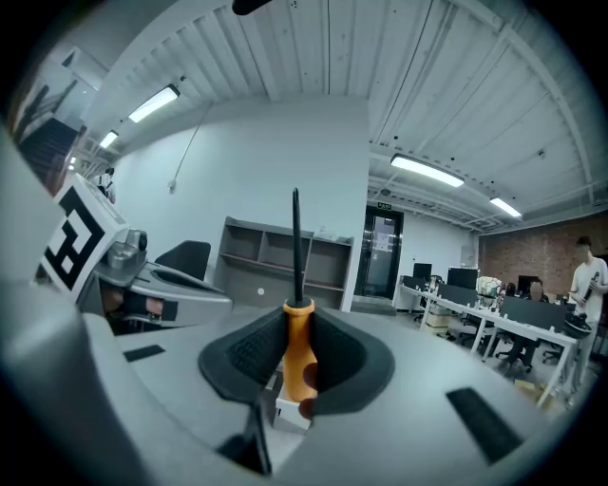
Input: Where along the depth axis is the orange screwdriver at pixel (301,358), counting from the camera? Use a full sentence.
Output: Seen from the camera, the orange screwdriver at pixel (301,358) lies at a depth of 9.5 centimetres.
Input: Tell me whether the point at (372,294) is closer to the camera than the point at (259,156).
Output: no
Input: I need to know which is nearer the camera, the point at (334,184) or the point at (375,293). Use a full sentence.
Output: The point at (334,184) and the point at (375,293) differ in depth, and the closer of them is the point at (334,184).
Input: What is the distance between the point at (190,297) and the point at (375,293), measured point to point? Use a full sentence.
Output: distance from the point at (190,297) to the point at (375,293) is roughly 410.7 centimetres
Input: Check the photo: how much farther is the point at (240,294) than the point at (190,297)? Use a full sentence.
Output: From the viewpoint, the point at (240,294) is farther than the point at (190,297) by approximately 91.8 centimetres.
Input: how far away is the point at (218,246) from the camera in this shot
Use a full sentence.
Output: Relative to the camera, the point at (218,246) sits at a depth of 92.9 centimetres.
